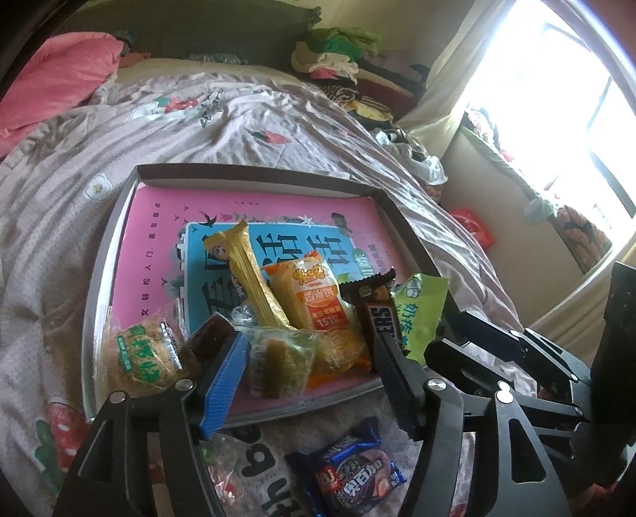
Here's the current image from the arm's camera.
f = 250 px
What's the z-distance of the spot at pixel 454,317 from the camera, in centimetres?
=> 21.8 centimetres
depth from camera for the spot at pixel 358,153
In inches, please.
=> 18.1 inches
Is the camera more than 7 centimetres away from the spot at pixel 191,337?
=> Yes
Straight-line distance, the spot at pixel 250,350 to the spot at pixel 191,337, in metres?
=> 0.036 metres
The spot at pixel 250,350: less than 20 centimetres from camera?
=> Yes
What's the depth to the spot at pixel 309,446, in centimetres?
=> 12.9 centimetres
